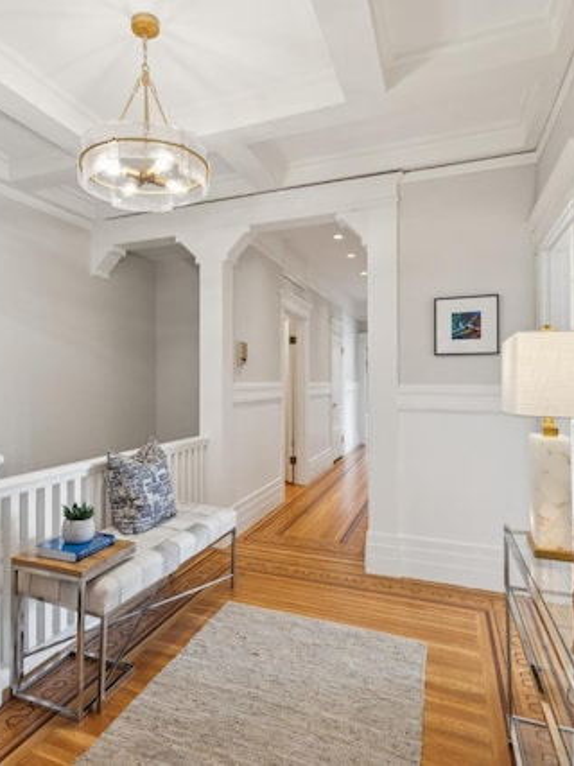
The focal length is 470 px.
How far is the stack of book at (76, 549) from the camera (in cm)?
192.9
